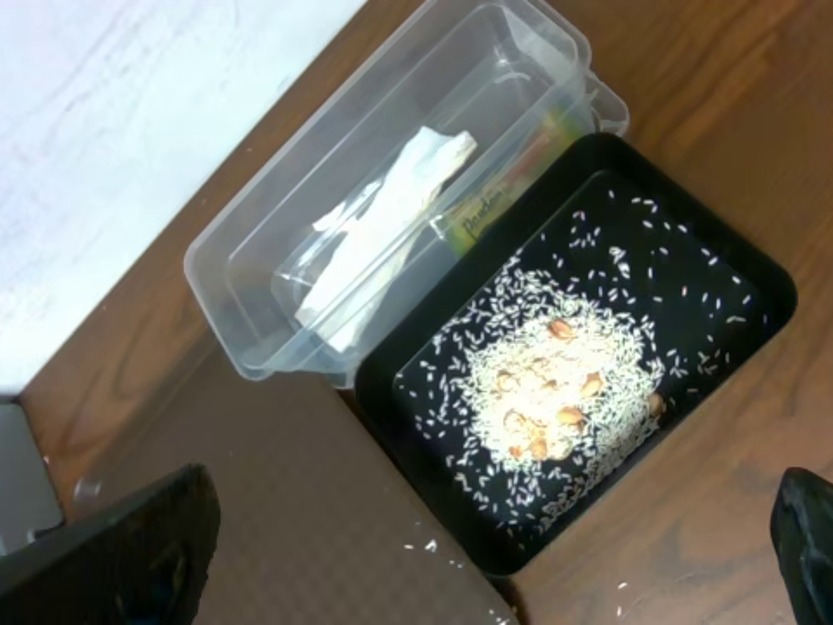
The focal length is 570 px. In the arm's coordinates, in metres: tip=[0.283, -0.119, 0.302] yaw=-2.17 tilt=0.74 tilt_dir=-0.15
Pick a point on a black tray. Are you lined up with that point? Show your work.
Black tray: at (603, 176)
Spot straight below the gripper: (659, 462)
Error right in the image: about -0.029 m
Error up in the image: about 0.209 m
Image right, in the arm's axes = (cos(yaw), sin(yaw)) = (cos(-2.17), sin(-2.17)) = (-0.564, -0.826)
Image up, in the arm's axes = (-sin(yaw), cos(yaw)) = (0.826, -0.564)
Move = error right * image right + error up * image up = -0.029 * (-0.564, -0.826) + 0.209 * (0.826, -0.564) = (0.189, -0.094) m
Goal = tip + move = (0.283, -0.119) + (0.189, -0.094) = (0.472, -0.213) m
Distance to move = sqrt(0.189^2 + (-0.094)^2) = 0.211 m
Lined up (within 0.02 m)? 0.211 >= 0.02, so no
